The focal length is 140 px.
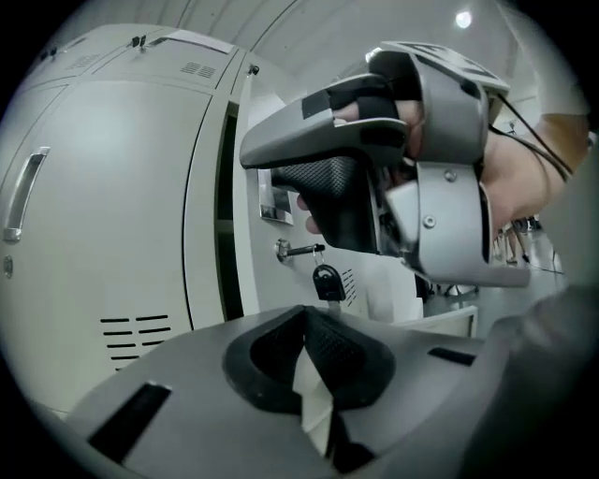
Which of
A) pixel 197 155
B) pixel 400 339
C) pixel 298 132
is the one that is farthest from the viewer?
pixel 197 155

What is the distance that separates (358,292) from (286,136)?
0.976 feet

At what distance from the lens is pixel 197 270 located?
0.11 meters

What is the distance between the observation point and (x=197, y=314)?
0.10 m

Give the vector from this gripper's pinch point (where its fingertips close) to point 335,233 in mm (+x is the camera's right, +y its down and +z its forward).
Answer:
(21, -58, 11)

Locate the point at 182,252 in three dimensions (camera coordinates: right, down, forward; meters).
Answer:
(-0.105, 0.012, 0.103)

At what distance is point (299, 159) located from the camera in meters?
0.10

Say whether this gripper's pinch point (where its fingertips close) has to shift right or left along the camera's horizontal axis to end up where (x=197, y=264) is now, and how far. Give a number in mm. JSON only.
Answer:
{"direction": "left", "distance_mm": 102}

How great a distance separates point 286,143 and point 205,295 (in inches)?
5.52

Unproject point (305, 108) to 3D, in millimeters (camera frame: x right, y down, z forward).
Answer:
(2, -85, 74)

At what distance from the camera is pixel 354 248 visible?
11.9 centimetres

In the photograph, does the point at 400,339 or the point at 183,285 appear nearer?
the point at 400,339

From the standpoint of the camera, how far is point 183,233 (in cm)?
10.6

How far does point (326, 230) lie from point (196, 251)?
11.9cm

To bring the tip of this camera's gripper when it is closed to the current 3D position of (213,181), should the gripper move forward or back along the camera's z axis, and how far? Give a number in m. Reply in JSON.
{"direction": "forward", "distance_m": 0.025}

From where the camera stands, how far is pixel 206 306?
105 millimetres

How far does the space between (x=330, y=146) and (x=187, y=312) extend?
0.561ft

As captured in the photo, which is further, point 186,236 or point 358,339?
point 186,236

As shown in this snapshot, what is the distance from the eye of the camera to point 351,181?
10.6 centimetres

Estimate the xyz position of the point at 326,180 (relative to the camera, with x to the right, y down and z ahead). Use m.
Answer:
(0.020, -0.049, 0.113)

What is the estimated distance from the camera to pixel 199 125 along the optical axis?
0.13m

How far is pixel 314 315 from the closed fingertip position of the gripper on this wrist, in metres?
0.04

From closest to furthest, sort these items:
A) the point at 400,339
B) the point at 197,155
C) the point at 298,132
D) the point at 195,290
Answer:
the point at 400,339 < the point at 298,132 < the point at 195,290 < the point at 197,155

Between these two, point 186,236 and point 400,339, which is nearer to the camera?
point 400,339

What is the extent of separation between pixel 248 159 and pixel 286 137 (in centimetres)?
4.1

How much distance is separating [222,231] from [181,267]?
5.1cm

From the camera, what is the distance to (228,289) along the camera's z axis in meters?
0.12
